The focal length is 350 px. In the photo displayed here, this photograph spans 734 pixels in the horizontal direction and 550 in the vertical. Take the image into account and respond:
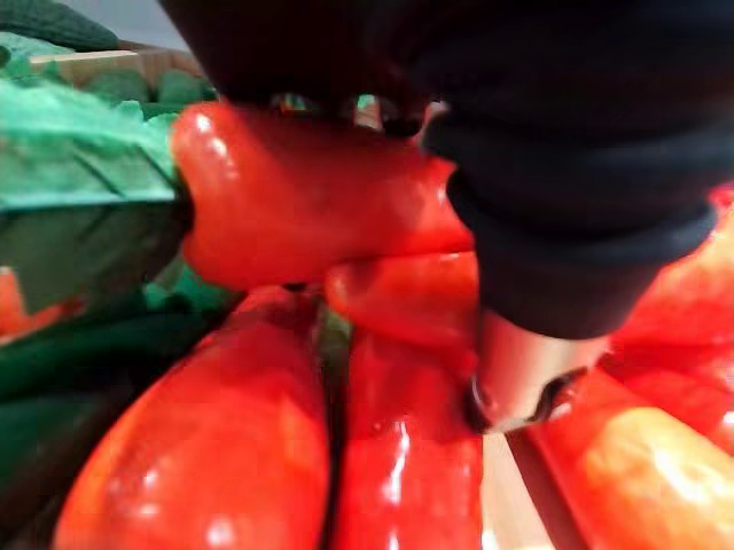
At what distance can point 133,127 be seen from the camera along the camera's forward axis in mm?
69

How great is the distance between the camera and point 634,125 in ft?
0.136

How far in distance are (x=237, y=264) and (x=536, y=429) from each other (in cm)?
8.9

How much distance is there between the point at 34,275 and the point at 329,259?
0.170 feet

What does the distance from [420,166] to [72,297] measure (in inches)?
2.88

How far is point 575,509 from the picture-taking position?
0.270ft

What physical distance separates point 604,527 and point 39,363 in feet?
0.400

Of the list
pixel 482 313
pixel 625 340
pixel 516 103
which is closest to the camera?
pixel 516 103

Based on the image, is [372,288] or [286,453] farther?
[372,288]

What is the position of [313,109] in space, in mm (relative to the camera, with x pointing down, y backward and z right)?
(-43, -85, -15)

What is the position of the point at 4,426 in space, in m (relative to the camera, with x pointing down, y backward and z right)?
(0.025, -0.059, -0.065)

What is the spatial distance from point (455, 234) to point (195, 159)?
0.060 metres

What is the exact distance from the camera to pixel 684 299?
85mm

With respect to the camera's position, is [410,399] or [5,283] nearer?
[5,283]

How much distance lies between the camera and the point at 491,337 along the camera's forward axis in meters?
0.072

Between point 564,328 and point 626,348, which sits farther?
point 626,348

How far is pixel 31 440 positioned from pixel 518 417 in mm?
94

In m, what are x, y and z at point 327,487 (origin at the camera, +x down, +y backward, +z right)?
(0.039, -0.067, -0.009)

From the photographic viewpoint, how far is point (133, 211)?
0.065 m

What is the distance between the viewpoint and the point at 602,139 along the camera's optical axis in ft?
0.142

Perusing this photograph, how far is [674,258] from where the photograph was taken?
51 millimetres

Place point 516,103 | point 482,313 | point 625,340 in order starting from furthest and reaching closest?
point 625,340 → point 482,313 → point 516,103

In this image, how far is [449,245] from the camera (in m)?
0.087
